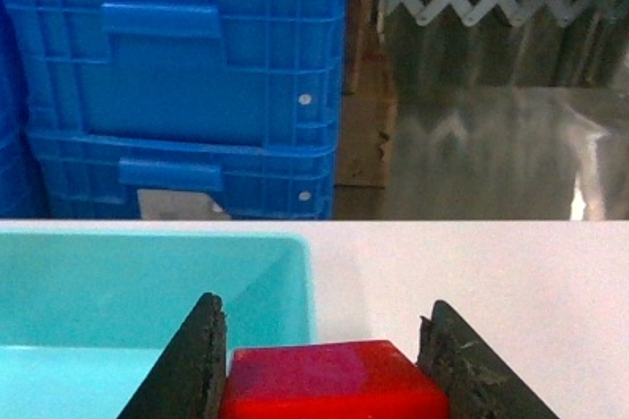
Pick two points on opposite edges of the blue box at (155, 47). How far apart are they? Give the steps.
Actual size ≈ 30.3 cm
Edge pixels: (23, 61), (343, 28)
Apparent size = √((343 - 23)² + (61 - 28)²) = 322 px
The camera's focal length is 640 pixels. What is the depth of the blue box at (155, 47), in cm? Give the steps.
Distance = focal length · actual size / apparent size = 640 · 30.3 / 322 = 60.2 cm
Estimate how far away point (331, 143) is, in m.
0.622
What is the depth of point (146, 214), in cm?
67.5
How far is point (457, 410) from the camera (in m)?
0.084
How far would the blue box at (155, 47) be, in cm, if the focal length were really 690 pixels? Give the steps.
Distance = focal length · actual size / apparent size = 690 · 30.3 / 322 = 64.9 cm
